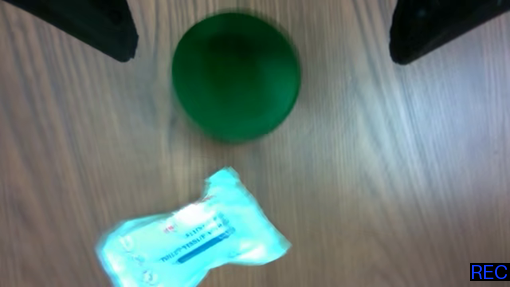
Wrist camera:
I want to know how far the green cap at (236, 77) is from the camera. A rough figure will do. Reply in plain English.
From where the picture was taken, the green cap at (236, 77) is about 0.13 meters away.
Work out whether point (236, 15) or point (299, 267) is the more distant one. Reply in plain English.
Of point (236, 15) and point (299, 267), the one farther from the camera is point (299, 267).
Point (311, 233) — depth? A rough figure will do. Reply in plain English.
The depth at point (311, 233) is 0.22 meters.
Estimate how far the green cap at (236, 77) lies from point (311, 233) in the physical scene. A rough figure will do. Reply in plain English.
The distance from point (311, 233) to the green cap at (236, 77) is 0.15 meters.
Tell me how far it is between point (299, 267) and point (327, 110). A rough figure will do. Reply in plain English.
Measured point to point, point (299, 267) and point (327, 110) are 0.14 meters apart.
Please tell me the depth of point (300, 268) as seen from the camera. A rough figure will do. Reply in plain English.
Looking through the camera, point (300, 268) is about 0.22 meters away.
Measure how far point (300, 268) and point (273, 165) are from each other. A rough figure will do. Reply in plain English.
Measured point to point, point (300, 268) and point (273, 165) are 0.09 meters apart.
